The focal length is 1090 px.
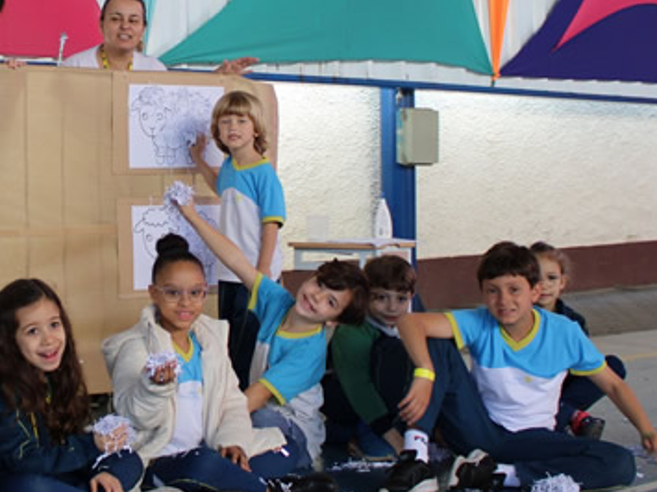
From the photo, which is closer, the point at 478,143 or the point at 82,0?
the point at 82,0

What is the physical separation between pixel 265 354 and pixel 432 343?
27.9 inches

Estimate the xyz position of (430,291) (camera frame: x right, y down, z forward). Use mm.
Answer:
(885, 396, 9625)

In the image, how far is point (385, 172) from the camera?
922 cm

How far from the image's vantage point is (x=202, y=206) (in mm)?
5244

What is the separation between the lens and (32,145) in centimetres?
484

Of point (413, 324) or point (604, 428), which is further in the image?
point (604, 428)

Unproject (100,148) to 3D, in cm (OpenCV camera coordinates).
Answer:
(-106, -45, 501)

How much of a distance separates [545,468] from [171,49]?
15.3 ft

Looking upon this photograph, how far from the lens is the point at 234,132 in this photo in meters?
4.88

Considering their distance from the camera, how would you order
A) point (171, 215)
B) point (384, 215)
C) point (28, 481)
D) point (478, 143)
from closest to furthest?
point (28, 481)
point (171, 215)
point (384, 215)
point (478, 143)

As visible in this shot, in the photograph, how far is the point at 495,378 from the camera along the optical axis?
423 centimetres

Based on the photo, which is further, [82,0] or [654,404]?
[82,0]

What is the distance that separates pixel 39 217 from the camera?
4858 millimetres

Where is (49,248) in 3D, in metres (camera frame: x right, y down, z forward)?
(-1.27, 0.01, 4.88)

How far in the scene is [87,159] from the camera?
498cm

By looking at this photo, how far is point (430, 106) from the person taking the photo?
9.65 m

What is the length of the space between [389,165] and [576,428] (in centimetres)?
472

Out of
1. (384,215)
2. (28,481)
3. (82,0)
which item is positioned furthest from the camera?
(384,215)

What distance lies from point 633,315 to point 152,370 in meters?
6.67

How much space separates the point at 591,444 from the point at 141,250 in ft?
7.17

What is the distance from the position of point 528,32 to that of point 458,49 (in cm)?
92

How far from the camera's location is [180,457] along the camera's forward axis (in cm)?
371
